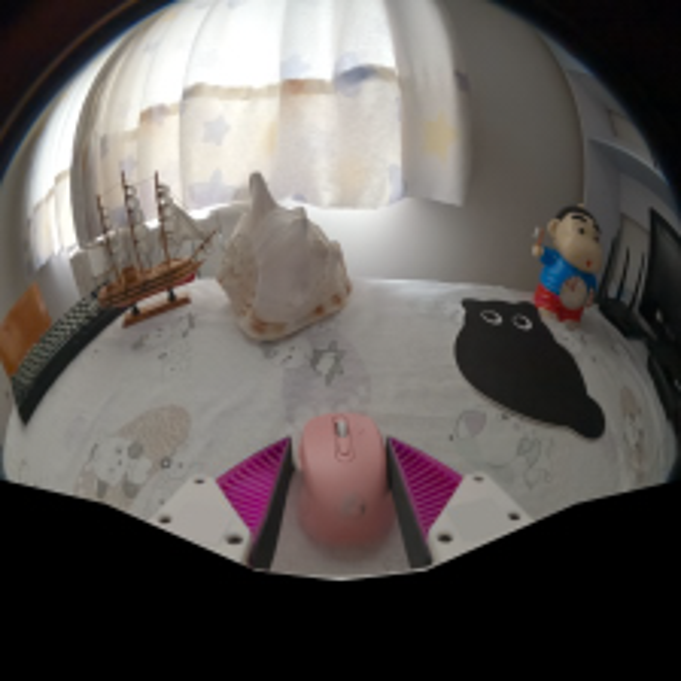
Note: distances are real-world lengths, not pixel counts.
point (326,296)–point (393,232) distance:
38 centimeters
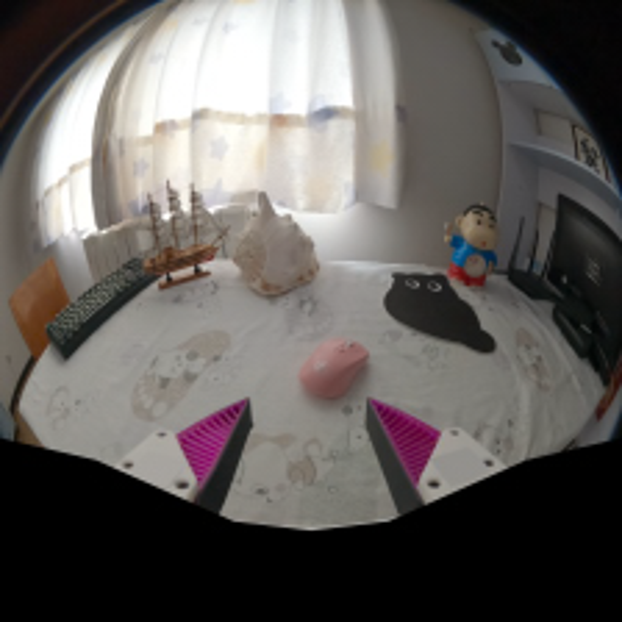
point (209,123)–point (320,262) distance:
57 centimeters
